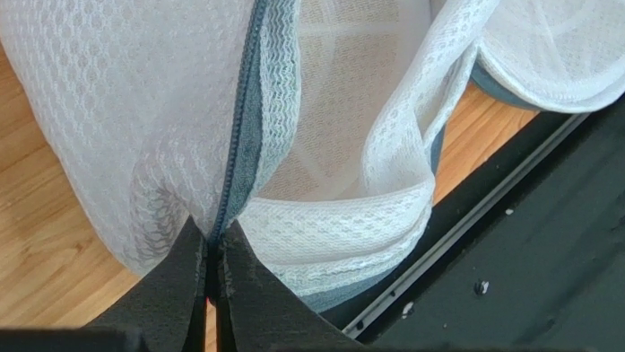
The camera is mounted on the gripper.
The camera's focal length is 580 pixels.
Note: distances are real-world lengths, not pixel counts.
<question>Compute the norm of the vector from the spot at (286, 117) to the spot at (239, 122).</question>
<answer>Around 1.5 centimeters</answer>
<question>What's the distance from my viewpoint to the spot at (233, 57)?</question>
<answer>Around 13.0 centimeters</answer>
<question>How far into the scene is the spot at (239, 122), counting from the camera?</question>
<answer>Around 12.4 centimeters</answer>
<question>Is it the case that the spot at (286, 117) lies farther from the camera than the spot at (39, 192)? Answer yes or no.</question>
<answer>No</answer>
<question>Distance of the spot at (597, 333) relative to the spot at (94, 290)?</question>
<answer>Around 25.6 centimeters</answer>
